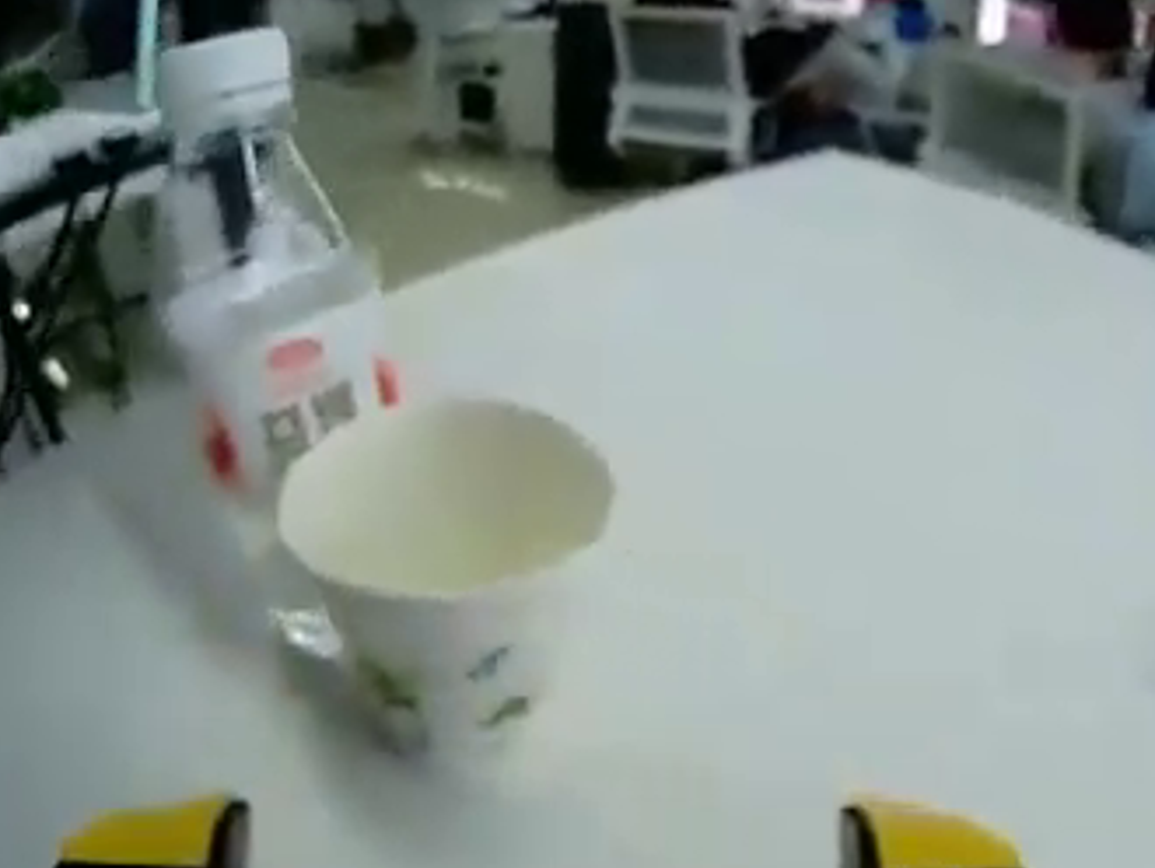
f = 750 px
Question: For a two-finger grasp, how wide is the paper cup at (439,516)?
Answer: 6.5 centimetres

